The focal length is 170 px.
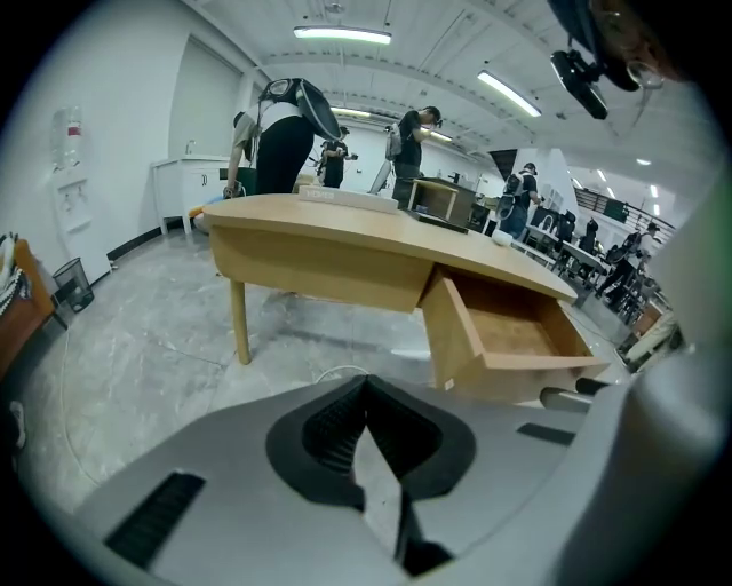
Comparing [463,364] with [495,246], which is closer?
[463,364]

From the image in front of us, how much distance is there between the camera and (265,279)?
10.79 inches

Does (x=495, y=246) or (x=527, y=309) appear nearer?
(x=527, y=309)

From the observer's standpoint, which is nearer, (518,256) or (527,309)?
(527,309)

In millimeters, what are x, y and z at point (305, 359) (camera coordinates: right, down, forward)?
(-198, 217, 506)

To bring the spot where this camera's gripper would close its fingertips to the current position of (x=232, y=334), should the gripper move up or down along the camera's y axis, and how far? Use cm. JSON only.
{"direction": "down", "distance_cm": 9.9}

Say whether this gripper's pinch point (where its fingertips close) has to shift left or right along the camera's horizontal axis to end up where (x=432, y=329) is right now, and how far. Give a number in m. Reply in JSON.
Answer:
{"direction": "right", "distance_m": 0.082}

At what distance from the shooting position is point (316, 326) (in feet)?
2.074

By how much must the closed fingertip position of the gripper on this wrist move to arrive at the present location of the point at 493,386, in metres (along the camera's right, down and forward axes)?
(0.104, 0.032, 0.013)

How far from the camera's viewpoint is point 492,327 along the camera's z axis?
0.866ft

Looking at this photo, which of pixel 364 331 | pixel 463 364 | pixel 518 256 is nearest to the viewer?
pixel 463 364

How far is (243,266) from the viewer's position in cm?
25.9

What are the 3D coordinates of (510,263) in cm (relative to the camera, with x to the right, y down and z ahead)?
(26.5, -5.1, 26.6)

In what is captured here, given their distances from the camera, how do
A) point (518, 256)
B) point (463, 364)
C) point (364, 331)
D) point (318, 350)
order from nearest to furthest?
point (463, 364)
point (518, 256)
point (318, 350)
point (364, 331)

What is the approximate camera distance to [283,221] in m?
0.191

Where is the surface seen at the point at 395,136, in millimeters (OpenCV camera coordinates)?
(266, -1553, 1376)

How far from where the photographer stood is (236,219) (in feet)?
0.618

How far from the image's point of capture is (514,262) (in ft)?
0.941

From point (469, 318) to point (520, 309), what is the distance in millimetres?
301

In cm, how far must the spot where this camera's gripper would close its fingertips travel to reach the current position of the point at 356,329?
56.7

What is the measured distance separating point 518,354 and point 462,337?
173mm

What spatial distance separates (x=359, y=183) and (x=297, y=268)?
5777 mm

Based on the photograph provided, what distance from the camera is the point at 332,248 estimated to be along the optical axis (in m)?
0.240

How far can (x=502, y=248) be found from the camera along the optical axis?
42.4 cm

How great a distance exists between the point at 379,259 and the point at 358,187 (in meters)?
5.791

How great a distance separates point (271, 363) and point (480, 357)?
54.5cm

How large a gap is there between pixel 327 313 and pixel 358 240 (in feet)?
1.825
